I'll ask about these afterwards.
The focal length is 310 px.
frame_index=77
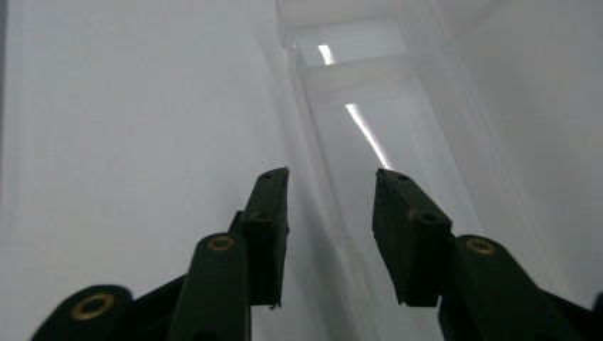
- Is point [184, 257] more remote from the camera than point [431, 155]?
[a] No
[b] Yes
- a
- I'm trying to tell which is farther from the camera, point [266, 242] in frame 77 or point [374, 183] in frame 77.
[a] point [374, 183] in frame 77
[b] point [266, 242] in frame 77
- a
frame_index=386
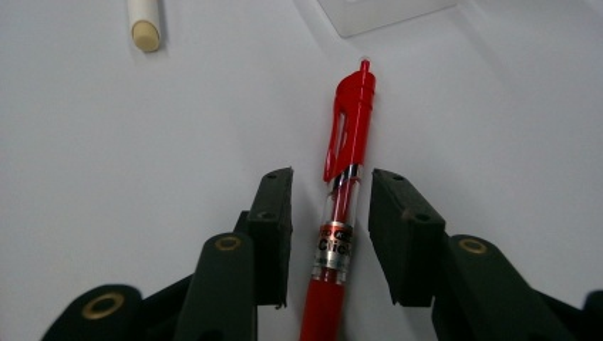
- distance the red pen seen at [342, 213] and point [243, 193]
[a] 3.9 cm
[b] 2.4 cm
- a
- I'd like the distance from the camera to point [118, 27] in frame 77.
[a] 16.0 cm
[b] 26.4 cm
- a
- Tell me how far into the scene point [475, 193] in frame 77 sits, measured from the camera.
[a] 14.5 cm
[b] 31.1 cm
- a
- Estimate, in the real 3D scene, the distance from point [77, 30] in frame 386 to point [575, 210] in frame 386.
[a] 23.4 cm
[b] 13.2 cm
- a
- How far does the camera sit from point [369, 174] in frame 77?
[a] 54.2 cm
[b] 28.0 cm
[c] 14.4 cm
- c
